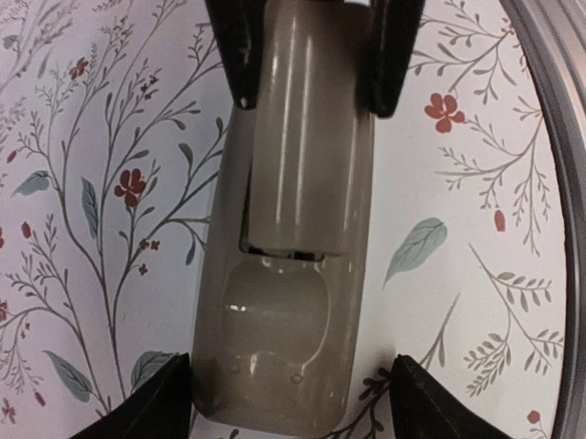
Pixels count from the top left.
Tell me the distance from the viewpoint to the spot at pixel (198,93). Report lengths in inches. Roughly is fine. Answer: About 5in from the camera.
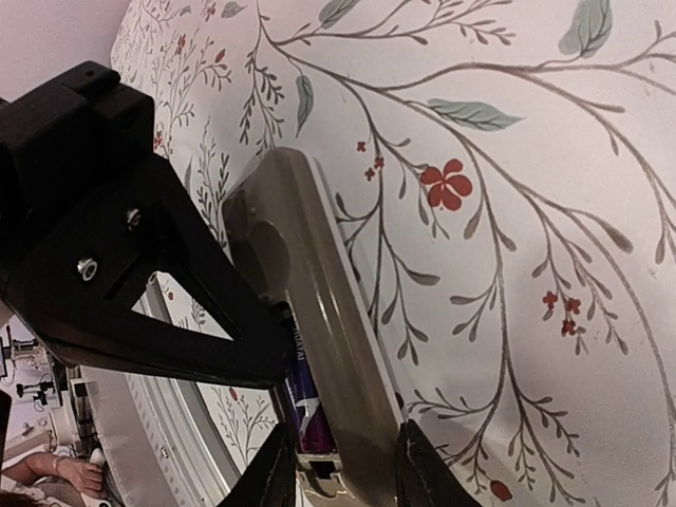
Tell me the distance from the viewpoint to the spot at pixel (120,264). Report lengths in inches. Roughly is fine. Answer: About 4in from the camera.
